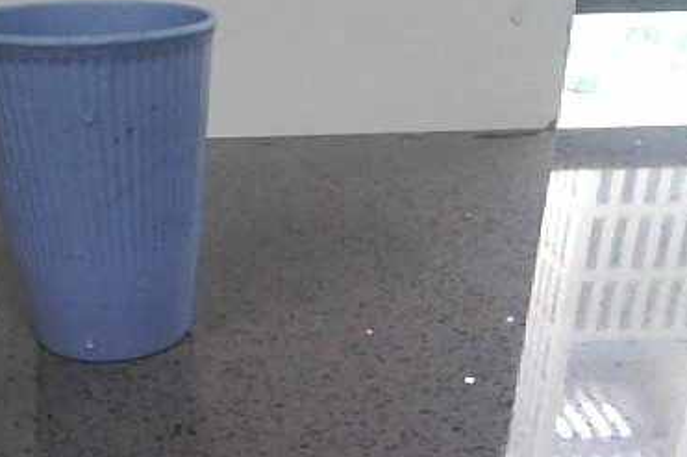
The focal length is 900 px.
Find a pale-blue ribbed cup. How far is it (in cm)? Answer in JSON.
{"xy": [93, 171], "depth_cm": 26.1}
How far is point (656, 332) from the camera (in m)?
0.33
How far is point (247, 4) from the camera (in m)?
0.52
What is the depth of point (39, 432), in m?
0.27
